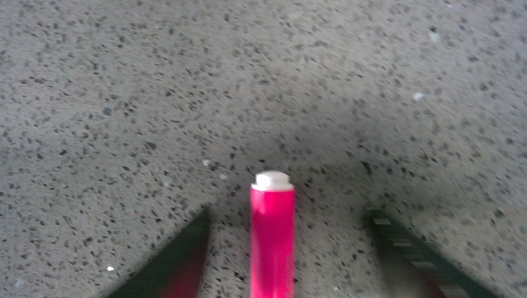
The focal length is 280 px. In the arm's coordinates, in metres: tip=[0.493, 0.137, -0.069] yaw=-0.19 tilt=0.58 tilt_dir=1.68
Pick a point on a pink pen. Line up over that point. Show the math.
Pink pen: pixel (271, 189)
Going straight down, the gripper lands at: (287, 214)
Error right in the image ≈ -0.006 m
Error up in the image ≈ 0.009 m
Image right, in the arm's axes = (cos(yaw), sin(yaw)) = (cos(-0.19), sin(-0.19)) = (0.982, -0.189)
Image up, in the arm's axes = (-sin(yaw), cos(yaw)) = (0.189, 0.982)
Move = error right * image right + error up * image up = -0.006 * (0.982, -0.189) + 0.009 * (0.189, 0.982) = (-0.004, 0.010) m
Goal = tip + move = (0.493, 0.137) + (-0.004, 0.010) = (0.489, 0.147) m
Distance to move = sqrt((-0.004)^2 + 0.010^2) = 0.011 m
Lined up to begin with (within 0.02 m)? 0.011 < 0.02, so yes
